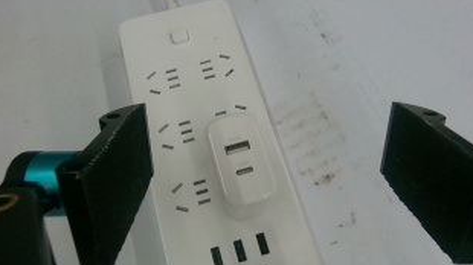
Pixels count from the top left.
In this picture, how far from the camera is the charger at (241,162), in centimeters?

about 21.0 cm

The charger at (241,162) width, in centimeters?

about 3.2 cm

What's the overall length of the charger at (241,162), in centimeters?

about 5.9 cm

